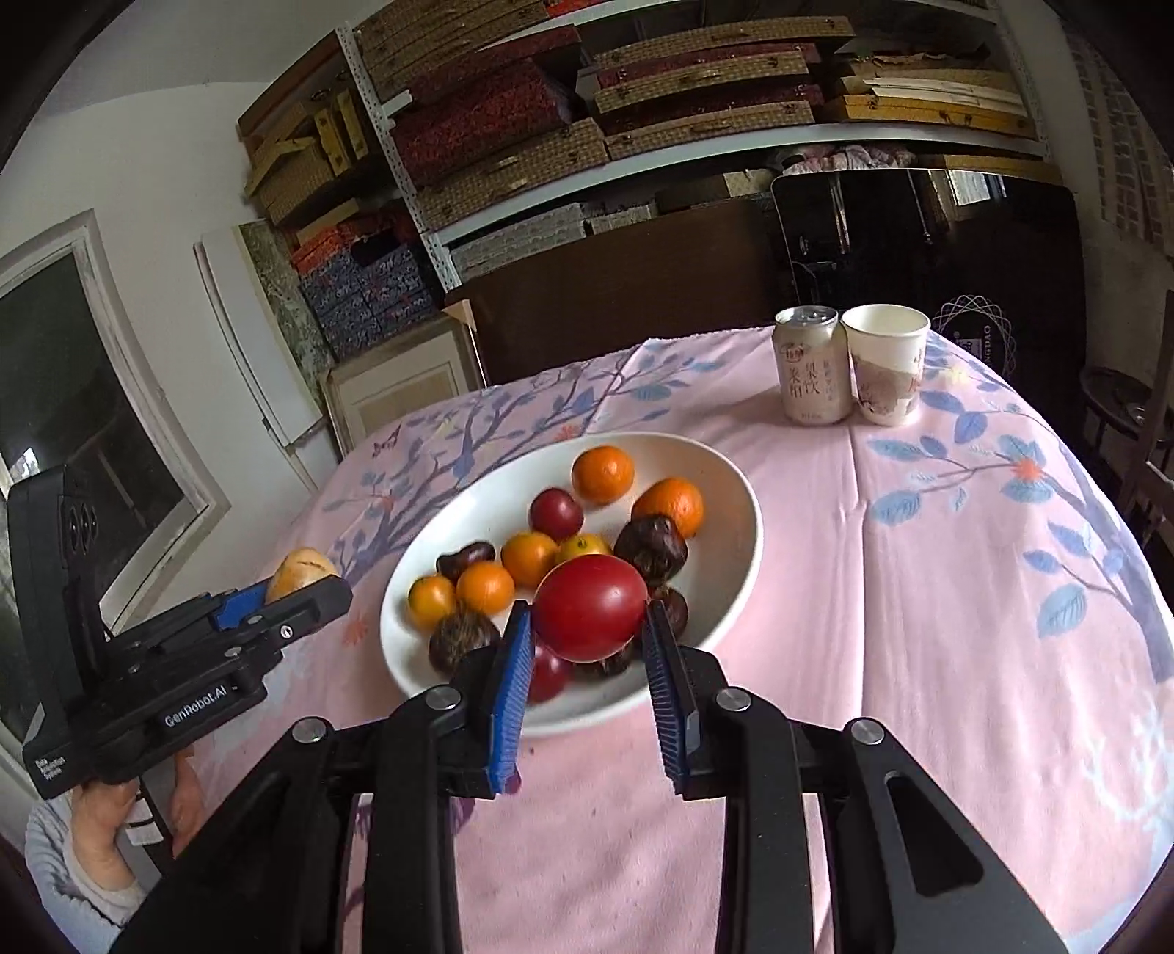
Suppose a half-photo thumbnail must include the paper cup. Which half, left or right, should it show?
right
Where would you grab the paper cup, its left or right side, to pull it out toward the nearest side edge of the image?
right
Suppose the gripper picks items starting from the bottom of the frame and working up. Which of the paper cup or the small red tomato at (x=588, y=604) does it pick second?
the paper cup
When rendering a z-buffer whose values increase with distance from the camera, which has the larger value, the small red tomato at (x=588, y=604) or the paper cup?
the paper cup
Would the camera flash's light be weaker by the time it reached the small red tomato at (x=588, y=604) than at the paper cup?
no
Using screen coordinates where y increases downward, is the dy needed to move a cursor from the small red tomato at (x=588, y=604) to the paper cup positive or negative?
negative
